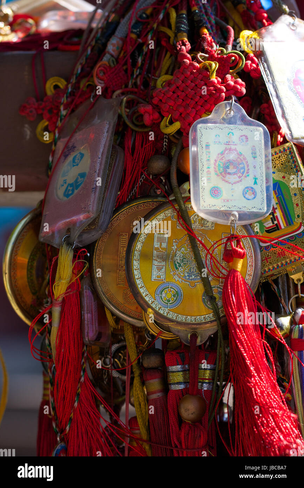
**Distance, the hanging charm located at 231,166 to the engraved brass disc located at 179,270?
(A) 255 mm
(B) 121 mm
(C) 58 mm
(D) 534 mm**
C

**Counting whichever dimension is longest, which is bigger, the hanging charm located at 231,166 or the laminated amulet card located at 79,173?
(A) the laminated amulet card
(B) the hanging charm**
A

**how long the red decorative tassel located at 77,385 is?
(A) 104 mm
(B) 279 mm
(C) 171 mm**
A

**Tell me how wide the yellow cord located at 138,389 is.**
5 mm

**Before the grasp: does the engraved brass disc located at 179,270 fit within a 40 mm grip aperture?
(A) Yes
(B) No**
B

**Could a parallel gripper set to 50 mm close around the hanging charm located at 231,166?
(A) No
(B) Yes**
B

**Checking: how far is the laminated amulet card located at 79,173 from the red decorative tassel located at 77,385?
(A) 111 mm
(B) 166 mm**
A

